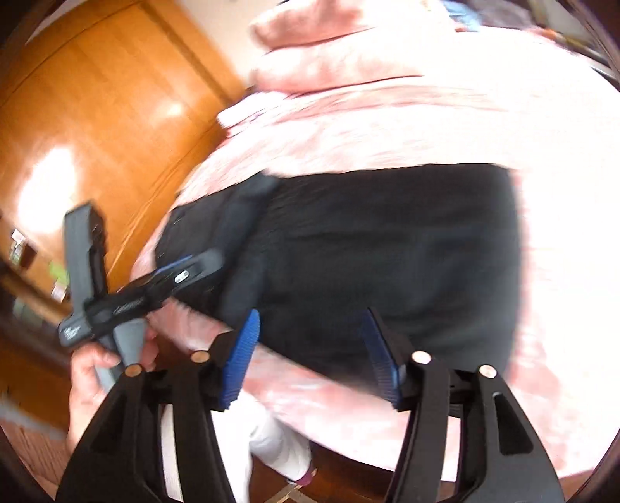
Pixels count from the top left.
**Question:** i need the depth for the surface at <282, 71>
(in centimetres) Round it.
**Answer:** 61 cm.

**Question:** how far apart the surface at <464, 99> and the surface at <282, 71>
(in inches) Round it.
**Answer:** 23 in.

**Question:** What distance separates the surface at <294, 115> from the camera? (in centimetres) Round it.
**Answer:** 59 cm.

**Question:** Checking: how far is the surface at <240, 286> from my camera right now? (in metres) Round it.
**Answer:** 0.27 m.

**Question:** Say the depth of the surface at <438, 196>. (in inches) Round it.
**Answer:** 7 in.

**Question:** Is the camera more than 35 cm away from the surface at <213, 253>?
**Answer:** No.

